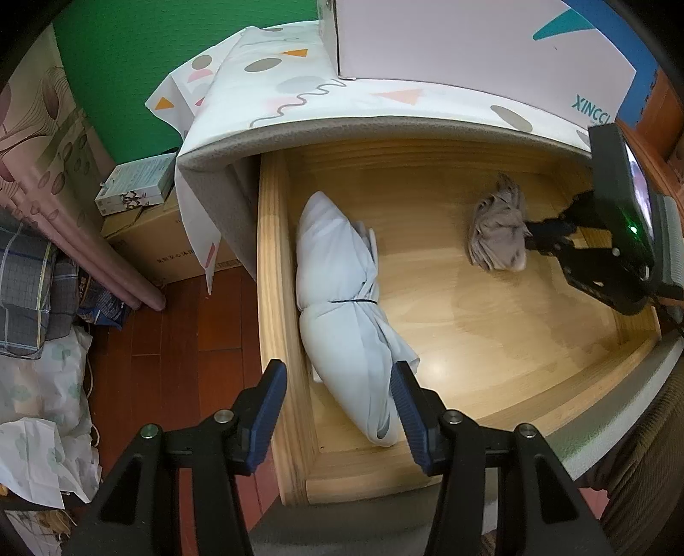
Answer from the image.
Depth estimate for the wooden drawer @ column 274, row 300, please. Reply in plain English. Close to 13.9 centimeters.
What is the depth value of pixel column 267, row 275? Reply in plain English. It's roughly 14.4 centimeters from the lens.
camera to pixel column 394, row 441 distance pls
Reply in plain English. 14.4 centimeters from the camera.
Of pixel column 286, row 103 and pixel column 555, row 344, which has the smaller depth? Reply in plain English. I'd say pixel column 286, row 103.
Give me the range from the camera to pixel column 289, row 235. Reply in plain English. The camera is 18.5 centimeters from pixel column 289, row 235.
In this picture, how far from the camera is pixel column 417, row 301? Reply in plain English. 20.6 centimeters from the camera.
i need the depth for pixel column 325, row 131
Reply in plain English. Maybe 10.6 centimeters.
